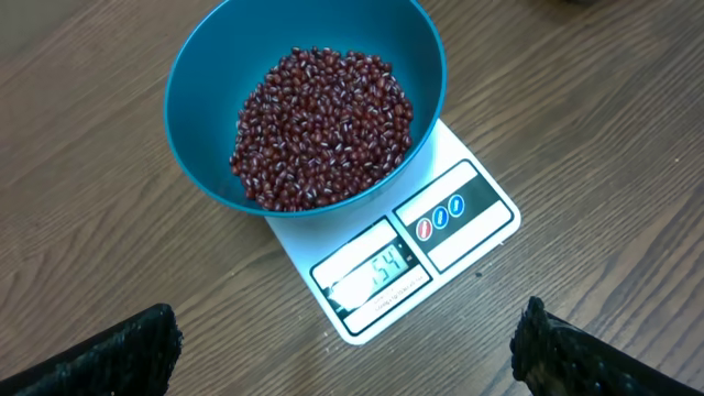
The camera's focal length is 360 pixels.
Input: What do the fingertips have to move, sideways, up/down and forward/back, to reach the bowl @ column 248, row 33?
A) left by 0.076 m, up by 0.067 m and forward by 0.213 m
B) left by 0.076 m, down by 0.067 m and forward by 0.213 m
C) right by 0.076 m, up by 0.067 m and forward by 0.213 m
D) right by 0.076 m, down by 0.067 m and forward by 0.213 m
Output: A) left by 0.076 m, up by 0.067 m and forward by 0.213 m
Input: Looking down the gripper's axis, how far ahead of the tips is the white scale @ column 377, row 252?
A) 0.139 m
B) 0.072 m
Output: A) 0.139 m
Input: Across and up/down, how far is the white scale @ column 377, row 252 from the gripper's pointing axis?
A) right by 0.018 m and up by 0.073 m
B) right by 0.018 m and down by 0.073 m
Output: B) right by 0.018 m and down by 0.073 m
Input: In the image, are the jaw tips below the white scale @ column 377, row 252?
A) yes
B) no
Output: A) yes
